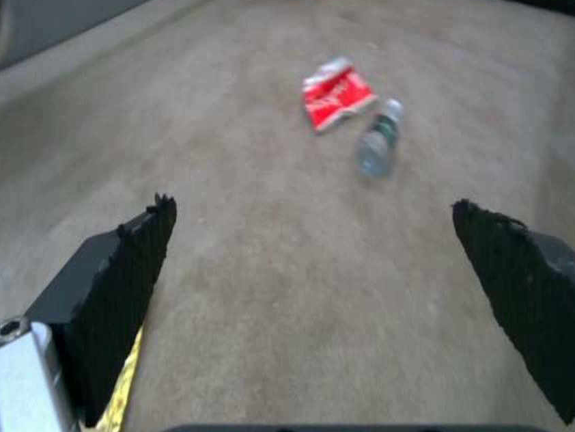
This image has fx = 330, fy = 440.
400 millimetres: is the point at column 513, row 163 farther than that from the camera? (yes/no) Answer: yes
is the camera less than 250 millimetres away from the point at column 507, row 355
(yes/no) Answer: no
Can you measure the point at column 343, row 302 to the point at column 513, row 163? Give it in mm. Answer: 419 millimetres
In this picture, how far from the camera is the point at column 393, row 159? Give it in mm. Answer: 624 millimetres
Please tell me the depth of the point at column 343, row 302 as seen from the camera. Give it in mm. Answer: 456 millimetres
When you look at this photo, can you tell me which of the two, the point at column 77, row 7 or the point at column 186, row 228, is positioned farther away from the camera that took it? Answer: the point at column 77, row 7
